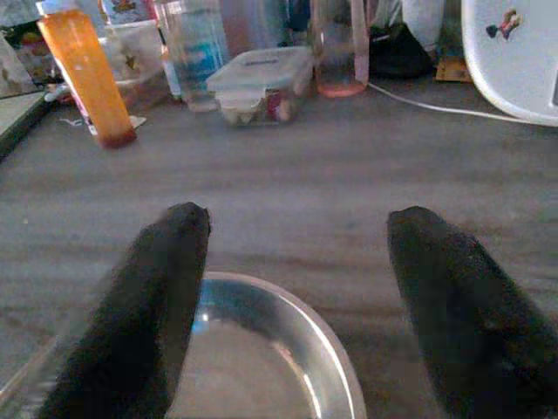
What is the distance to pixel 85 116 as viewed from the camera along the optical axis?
0.407 metres

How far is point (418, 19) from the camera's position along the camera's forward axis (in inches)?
17.76

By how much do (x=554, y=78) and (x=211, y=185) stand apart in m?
0.294

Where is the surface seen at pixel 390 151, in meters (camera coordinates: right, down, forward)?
(0.102, -0.048, 0.322)

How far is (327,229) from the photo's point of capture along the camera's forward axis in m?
0.248

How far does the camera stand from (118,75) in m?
0.490

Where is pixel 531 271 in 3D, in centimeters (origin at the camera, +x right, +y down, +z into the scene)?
(14.1, 3.7, 19.5)

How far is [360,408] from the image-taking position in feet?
0.446

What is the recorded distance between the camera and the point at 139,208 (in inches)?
12.02

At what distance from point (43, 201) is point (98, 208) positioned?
72 millimetres

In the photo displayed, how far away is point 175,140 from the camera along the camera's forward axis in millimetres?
415

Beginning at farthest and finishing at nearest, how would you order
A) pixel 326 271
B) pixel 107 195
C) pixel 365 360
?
pixel 107 195 → pixel 326 271 → pixel 365 360

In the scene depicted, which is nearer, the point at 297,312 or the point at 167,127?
the point at 297,312

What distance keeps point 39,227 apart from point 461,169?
0.356 m

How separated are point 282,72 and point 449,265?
350 mm

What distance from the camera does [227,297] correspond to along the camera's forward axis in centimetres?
19.6

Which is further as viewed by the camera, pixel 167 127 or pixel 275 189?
pixel 167 127

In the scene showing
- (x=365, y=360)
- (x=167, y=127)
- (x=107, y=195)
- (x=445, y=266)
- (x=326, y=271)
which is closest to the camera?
(x=445, y=266)

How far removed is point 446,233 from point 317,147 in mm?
280

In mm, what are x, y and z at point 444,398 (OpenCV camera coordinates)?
(34, 39, 71)

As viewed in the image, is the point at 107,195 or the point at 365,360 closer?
the point at 365,360

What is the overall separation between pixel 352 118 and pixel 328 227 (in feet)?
0.608

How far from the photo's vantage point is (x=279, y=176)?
0.314m
